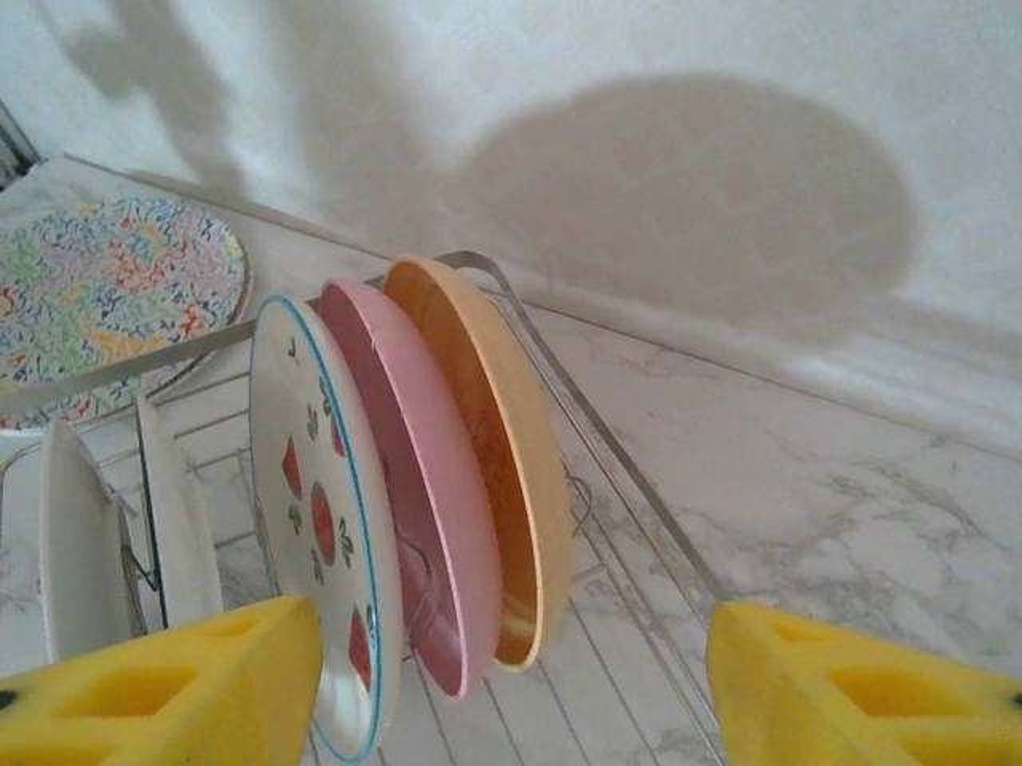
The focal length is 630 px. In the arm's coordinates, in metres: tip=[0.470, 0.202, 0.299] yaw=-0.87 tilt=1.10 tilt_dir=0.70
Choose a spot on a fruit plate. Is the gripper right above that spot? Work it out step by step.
Fruit plate: at (321, 529)
Going straight down, the gripper lands: below the image
Gap right in the image ≈ -0.093 m
Gap up in the image ≈ 0.104 m
Image right, in the arm's axes = (cos(yaw), sin(yaw)) = (cos(-0.87), sin(-0.87)) = (0.645, -0.764)
Image up, in the arm's axes = (-sin(yaw), cos(yaw)) = (0.764, 0.645)
Move = gap right · image right + gap up · image up = -0.093 · (0.645, -0.764) + 0.104 · (0.764, 0.645) = (0.019, 0.138) m
New position = tip + move = (0.470, 0.202) + (0.019, 0.138) = (0.489, 0.340) m
Distance to move = √(0.019² + 0.138²) = 0.139 m
Lined up (within 0.02 m)? 0.139 ≥ 0.02, so no
